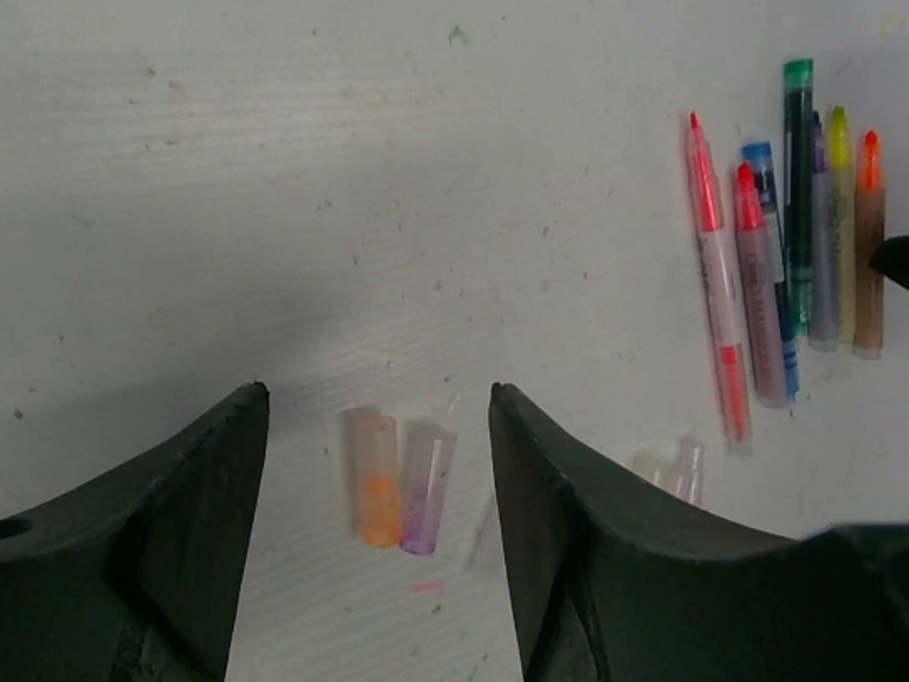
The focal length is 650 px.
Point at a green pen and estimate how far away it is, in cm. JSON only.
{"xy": [799, 71], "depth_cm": 25.9}
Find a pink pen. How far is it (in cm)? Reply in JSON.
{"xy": [717, 268], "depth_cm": 25.2}
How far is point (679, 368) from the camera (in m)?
0.257
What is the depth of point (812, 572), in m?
0.038
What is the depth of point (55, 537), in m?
0.068
